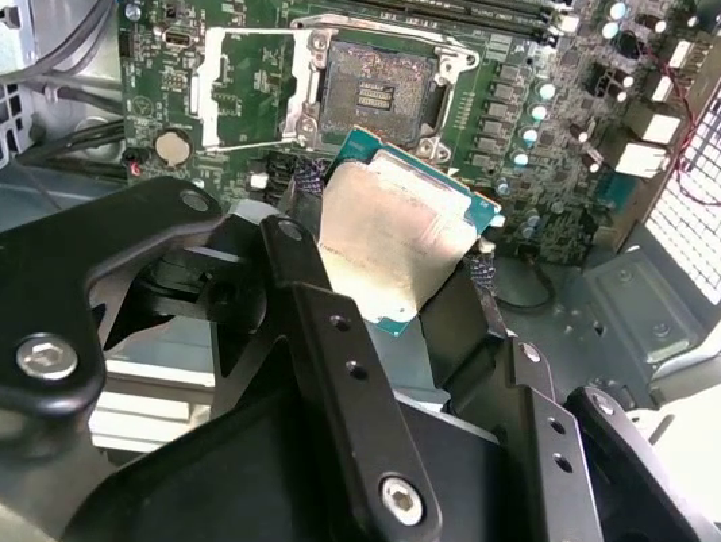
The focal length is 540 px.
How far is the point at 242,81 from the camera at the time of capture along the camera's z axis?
0.30m

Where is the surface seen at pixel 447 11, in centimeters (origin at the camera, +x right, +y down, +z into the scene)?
(4.5, -13.4, 27.7)

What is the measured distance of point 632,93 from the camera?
0.30 m

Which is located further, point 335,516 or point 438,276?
point 438,276

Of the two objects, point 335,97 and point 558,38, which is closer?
point 558,38

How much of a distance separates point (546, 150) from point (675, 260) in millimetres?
94

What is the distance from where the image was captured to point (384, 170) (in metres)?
0.14

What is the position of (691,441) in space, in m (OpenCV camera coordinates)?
(0.153, 0.078, 0.249)

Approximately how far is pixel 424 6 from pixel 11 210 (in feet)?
0.86

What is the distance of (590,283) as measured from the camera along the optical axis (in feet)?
1.02

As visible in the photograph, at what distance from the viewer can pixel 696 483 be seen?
26.7 cm

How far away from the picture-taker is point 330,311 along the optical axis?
8.7 centimetres

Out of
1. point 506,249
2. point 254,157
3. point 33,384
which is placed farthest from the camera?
point 506,249

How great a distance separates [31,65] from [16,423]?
0.22 metres

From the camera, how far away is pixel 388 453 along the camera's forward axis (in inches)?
2.64

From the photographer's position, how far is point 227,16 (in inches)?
11.00

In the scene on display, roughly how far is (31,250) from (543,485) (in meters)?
0.08

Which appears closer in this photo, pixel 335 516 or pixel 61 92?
pixel 335 516

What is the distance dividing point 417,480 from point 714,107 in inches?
11.17

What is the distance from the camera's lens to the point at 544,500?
0.244 ft

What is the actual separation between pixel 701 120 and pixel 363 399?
0.935ft

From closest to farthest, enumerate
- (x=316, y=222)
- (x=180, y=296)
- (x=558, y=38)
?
(x=180, y=296)
(x=316, y=222)
(x=558, y=38)

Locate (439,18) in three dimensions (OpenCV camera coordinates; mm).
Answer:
(41, -131, 280)
